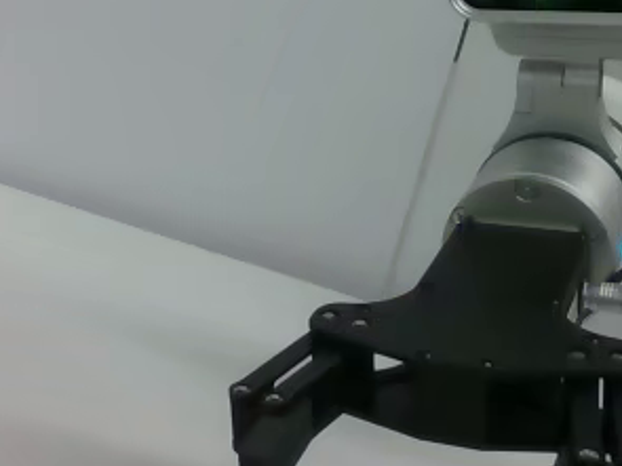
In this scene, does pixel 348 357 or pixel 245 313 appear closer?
pixel 348 357

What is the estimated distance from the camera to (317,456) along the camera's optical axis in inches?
24.69

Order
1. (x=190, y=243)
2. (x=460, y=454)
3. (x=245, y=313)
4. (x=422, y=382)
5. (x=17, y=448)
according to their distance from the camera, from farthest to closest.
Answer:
1. (x=190, y=243)
2. (x=245, y=313)
3. (x=460, y=454)
4. (x=17, y=448)
5. (x=422, y=382)

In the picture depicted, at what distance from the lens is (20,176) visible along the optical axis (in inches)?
35.99

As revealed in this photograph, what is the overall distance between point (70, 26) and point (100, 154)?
0.094 m

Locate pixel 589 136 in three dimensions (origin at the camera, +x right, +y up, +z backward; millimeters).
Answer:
(102, 36, -478)

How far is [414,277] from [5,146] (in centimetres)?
30.6

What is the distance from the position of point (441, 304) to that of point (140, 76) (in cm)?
52.4

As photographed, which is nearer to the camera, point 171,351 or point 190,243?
point 171,351

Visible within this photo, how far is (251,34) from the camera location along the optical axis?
87.4 centimetres

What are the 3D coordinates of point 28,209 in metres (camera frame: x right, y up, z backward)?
(-0.192, 0.015, -0.866)

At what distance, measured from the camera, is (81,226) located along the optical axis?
863 mm

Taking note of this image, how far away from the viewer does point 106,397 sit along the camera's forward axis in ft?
2.031

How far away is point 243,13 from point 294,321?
21.9cm

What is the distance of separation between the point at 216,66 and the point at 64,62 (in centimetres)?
10.8

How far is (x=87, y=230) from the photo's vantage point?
2.807 ft

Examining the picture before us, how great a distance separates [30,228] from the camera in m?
0.828

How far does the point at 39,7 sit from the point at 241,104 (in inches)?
6.19

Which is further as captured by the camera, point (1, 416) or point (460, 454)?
point (460, 454)

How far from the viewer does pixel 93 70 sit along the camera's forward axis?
0.889 m

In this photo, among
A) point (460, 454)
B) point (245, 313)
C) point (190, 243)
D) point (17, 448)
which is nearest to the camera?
point (17, 448)

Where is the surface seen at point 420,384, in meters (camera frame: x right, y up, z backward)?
(0.032, -0.045, -0.387)

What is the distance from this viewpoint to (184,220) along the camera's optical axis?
91.3 centimetres
